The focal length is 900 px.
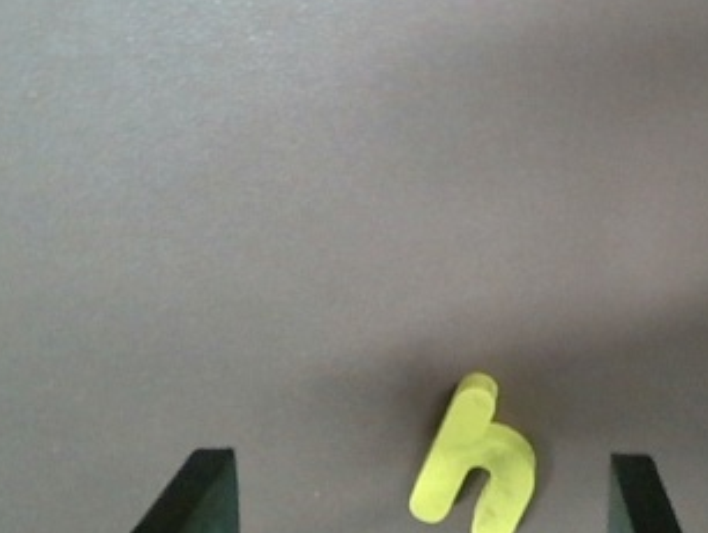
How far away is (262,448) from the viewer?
212 mm

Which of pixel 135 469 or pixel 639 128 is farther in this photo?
pixel 135 469

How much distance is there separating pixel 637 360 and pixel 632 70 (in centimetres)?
6.1

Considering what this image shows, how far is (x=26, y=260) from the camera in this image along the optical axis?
8.36 inches

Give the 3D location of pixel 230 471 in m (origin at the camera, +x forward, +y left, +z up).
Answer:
(0.161, 0.020, -0.034)

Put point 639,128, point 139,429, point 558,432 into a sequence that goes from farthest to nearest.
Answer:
1. point 139,429
2. point 558,432
3. point 639,128

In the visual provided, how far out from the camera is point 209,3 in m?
0.18

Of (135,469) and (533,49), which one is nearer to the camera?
(533,49)

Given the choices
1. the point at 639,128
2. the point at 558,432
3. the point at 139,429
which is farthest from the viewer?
the point at 139,429

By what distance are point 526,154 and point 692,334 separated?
0.05m

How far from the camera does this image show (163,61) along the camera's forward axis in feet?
0.63

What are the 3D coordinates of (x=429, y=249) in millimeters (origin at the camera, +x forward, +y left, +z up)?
(189, -16, 4)

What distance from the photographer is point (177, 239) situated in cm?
20.2

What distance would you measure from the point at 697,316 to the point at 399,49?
82 mm

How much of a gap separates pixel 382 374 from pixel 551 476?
0.141 ft

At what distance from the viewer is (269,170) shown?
0.630 ft

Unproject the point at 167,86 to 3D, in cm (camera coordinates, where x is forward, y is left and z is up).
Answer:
(19.2, 3.9, 3.8)

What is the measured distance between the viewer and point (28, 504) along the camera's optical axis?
0.759ft

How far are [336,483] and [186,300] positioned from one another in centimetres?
5.3

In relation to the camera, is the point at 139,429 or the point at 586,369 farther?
the point at 139,429

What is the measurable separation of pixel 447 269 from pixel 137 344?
0.239ft

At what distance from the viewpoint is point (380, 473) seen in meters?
0.21

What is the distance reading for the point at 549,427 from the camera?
19.4 cm
